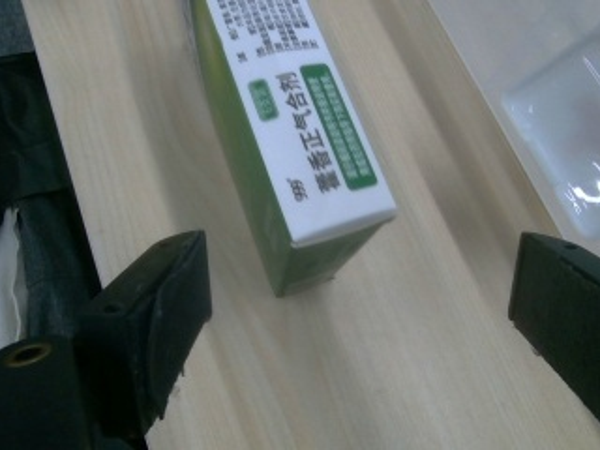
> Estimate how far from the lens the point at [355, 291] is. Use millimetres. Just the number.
185
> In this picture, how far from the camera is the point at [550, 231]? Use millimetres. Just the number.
205
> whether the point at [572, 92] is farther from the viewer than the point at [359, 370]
No.
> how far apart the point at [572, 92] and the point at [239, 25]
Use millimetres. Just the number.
123
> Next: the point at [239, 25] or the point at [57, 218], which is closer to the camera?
point at [239, 25]
